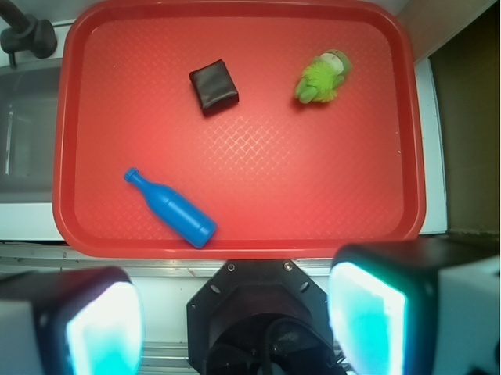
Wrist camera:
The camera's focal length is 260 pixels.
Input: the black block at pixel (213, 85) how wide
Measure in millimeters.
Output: My estimate is 43 millimeters.
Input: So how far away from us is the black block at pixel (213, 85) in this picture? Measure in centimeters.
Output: Its depth is about 28.0 centimeters.
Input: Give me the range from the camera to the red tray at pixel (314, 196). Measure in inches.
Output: The red tray at pixel (314, 196) sits about 11.5 inches away.
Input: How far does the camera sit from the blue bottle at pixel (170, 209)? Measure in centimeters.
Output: Depth: 26.6 centimeters.
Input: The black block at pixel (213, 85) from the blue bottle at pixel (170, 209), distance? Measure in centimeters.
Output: It's about 14.2 centimeters.
